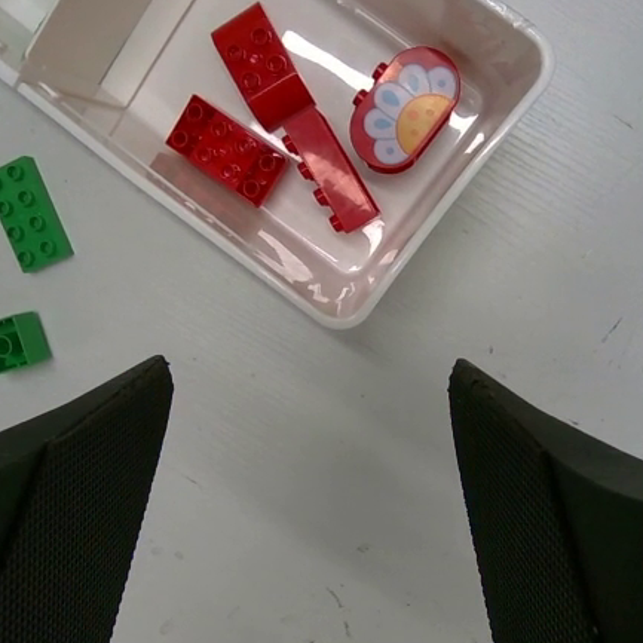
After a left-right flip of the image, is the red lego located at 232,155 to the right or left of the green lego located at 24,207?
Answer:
Left.
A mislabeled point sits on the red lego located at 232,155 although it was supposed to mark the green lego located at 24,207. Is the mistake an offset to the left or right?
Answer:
Right.
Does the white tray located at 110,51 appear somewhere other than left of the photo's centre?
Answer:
No.
